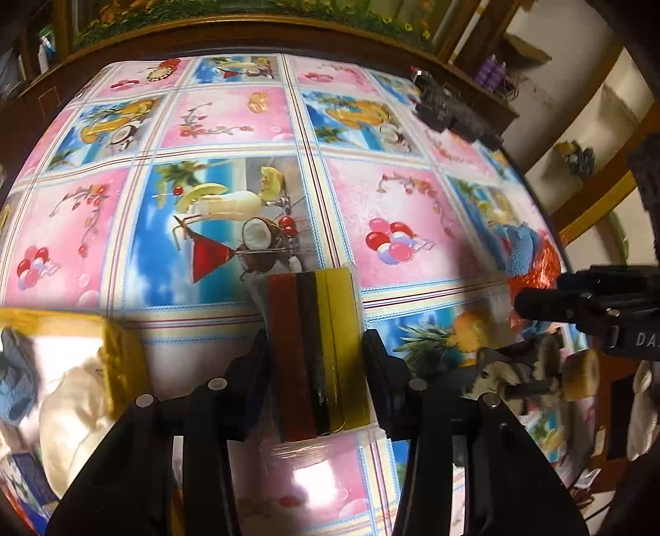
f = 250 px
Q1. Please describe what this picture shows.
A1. The picture shows a black gripper working above a table with a colourful patterned covering, on which various items are placed.

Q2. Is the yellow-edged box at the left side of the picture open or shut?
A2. It is open.

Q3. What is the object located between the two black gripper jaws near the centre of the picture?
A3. It is a clear plastic packet containing reddish-brown, black and yellow strips.

Q4. closer to camera: the point at (193, 457) or the yellow box near (120, 355)? Answer in JSON.
A4. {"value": "point at (193, 457)"}

